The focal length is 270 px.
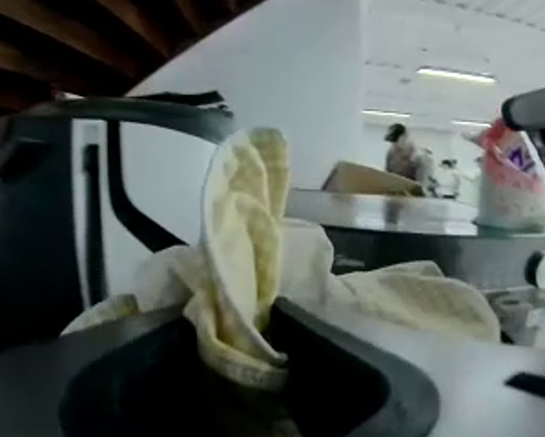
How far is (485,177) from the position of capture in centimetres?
49.5

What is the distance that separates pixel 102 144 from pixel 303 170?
143.4 cm

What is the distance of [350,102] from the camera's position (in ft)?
5.693

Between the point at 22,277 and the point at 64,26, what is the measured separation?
3.827ft

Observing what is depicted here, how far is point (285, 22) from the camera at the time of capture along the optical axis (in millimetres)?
1575

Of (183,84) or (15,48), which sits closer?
(15,48)

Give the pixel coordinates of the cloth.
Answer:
(245, 233)

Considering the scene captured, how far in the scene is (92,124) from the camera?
48.7 cm

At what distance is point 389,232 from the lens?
1.378ft

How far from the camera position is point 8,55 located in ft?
2.565

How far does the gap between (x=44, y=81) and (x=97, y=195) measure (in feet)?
3.924

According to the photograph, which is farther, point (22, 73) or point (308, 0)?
point (308, 0)

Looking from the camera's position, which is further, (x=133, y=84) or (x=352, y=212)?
(x=133, y=84)

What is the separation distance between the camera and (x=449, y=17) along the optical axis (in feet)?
7.179

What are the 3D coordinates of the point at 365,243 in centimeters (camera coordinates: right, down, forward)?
(14.3, 4.0, 42.5)

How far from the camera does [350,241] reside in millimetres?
428

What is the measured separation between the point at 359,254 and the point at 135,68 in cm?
189.1

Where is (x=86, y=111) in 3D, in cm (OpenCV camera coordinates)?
(-40.5, -22.4, 48.7)
